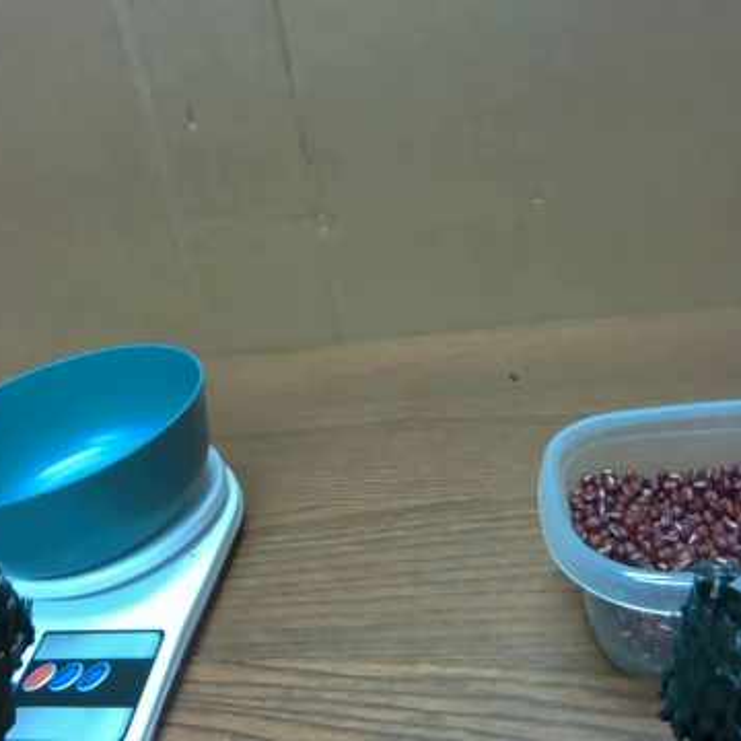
**Question:** What is the remaining forward travel for the fingers to reach the white scale located at (x=120, y=614)? (Unit: centimetres)
**Answer:** 18.0

**Question:** wrist view, how much up or down to line the jaws with the white scale located at (x=120, y=614)? (Unit: centimetres) Use signs: + is down.
**Answer:** 18.0

**Question:** Distance, please: fingertips to the teal-blue bowl located at (x=87, y=476). (Unit: centimetres)
**Answer:** 24.2

**Question:** Say whether the white scale located at (x=120, y=614) is left of the gripper.
**Answer:** yep

